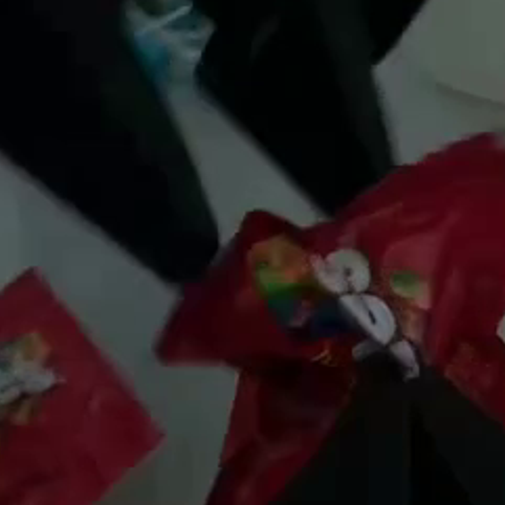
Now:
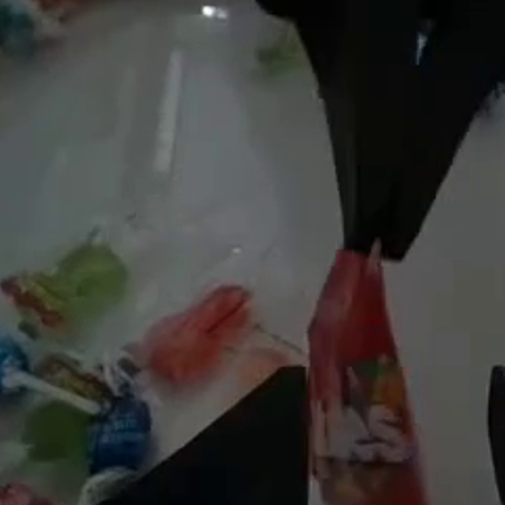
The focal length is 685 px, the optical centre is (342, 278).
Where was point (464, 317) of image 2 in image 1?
hidden
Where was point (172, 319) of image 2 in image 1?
out of view
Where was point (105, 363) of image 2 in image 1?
out of view
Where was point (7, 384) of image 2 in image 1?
out of view
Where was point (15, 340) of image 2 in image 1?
out of view
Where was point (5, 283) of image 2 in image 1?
out of view
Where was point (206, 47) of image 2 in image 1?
out of view
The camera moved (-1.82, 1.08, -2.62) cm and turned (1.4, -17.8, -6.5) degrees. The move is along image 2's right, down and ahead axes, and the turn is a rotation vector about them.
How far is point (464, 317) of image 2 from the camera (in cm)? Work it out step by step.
In image 1: hidden, so can't triangulate
Depth ~ 26.6 cm
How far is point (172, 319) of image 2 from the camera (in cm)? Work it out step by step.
In image 1: out of view, so can't triangulate
Depth ~ 25.9 cm
